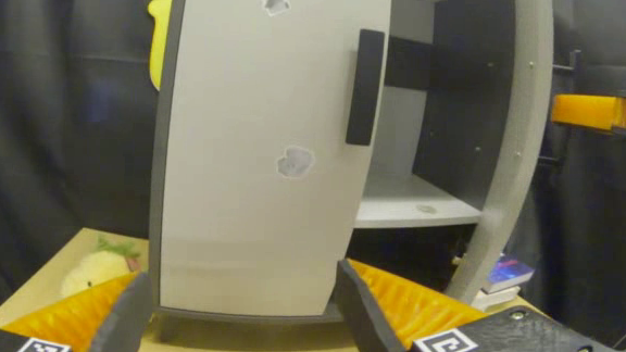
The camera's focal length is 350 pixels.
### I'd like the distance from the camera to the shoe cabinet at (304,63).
41.4cm

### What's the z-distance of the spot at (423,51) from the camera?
74.2cm

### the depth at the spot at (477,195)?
62.9cm

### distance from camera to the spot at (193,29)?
36.6cm

